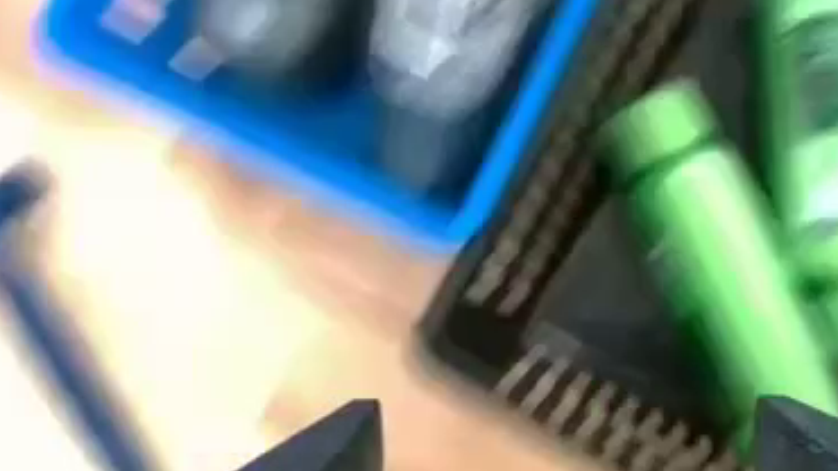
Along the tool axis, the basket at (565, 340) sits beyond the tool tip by 9.3cm.
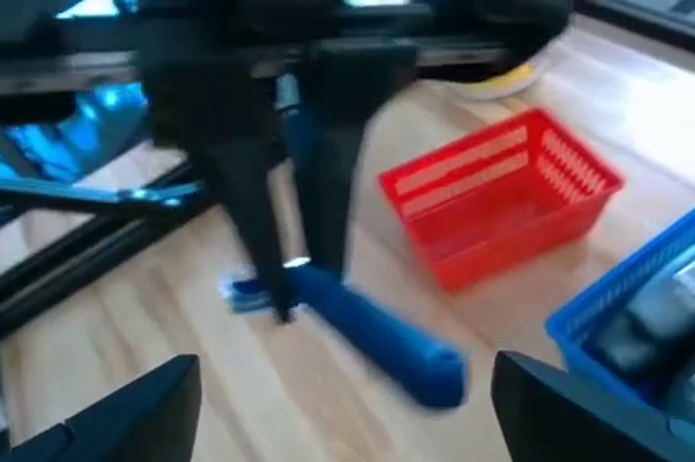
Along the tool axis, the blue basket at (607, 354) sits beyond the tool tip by 19.5cm.
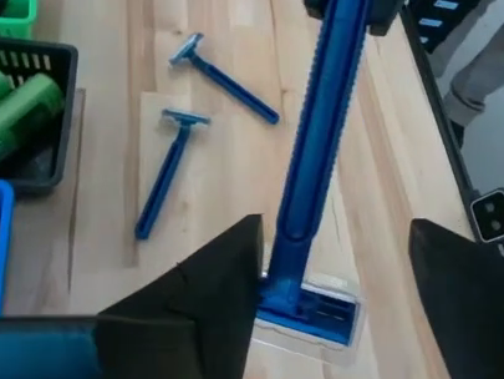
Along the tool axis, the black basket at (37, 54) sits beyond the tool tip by 20.3cm.
